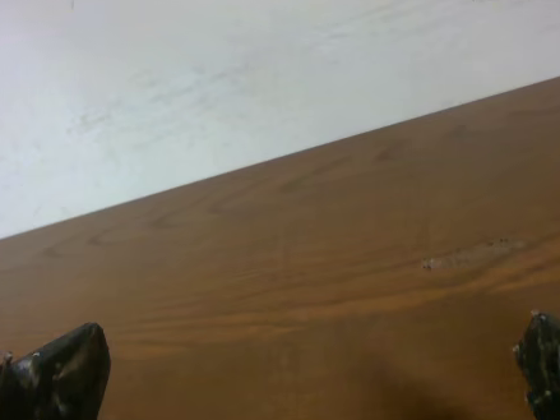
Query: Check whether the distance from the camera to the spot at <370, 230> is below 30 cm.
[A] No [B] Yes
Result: A
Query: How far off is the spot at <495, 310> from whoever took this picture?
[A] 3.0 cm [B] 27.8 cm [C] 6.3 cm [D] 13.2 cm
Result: B
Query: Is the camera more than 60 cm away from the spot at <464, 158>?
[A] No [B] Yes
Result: A
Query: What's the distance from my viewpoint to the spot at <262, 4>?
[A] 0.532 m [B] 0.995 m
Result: A
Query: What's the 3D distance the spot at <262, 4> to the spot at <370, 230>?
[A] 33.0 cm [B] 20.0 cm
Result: A
